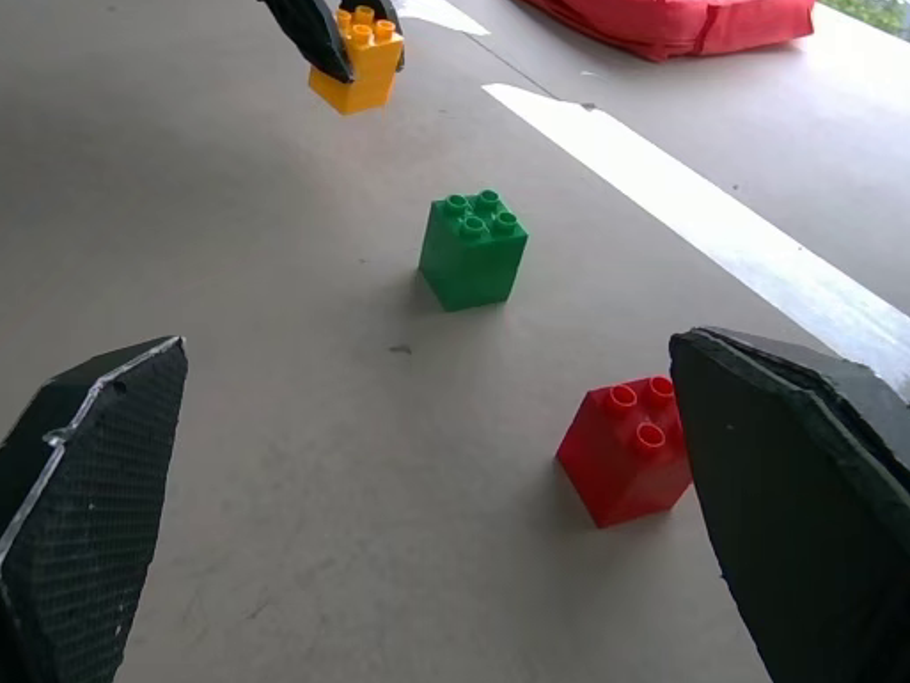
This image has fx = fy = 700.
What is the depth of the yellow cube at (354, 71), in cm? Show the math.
Real size ≈ 4.4 cm
Edges: (338, 111), (377, 19)
Size in pixels = √((377 − 338)² + (111 − 19)²) = 100 px
Depth = focal length × real size ÷ size in pixels = 700 × 4.4 ÷ 100 = 30.8 cm
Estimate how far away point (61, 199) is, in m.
0.322
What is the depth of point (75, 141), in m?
0.358
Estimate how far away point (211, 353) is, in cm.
26.5
